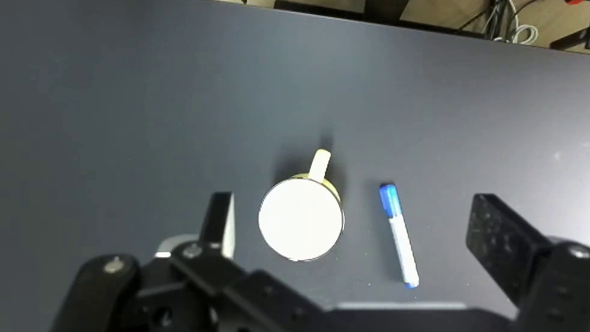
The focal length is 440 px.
How distant is the surface at (543, 76) from the surface at (213, 188)? Measure in centimetres.
42.7 cm.
If I'm looking through this camera, how far away is the surface at (543, 76)? Measure in centimetres.
53.1 cm.
I'm checking: the surface at (268, 309) further than 20 cm from the camera?
No.
So which is further, the surface at (511, 11) or the surface at (325, 280)?
The surface at (511, 11).
How far does the camera sit from the surface at (204, 322)? Measure in centimetres.
11.5 cm.
